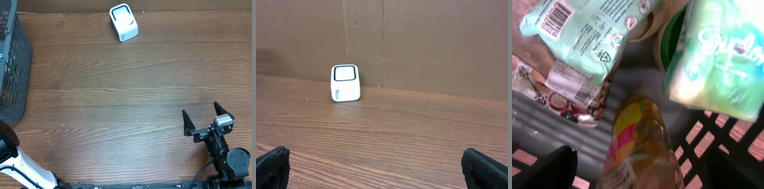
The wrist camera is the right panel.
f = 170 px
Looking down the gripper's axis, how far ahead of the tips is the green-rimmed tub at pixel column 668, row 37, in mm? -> 47
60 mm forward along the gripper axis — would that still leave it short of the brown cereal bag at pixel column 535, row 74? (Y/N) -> Y.
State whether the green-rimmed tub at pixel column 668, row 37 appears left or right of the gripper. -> right
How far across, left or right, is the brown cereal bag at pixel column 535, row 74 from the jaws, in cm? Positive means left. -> +10.3
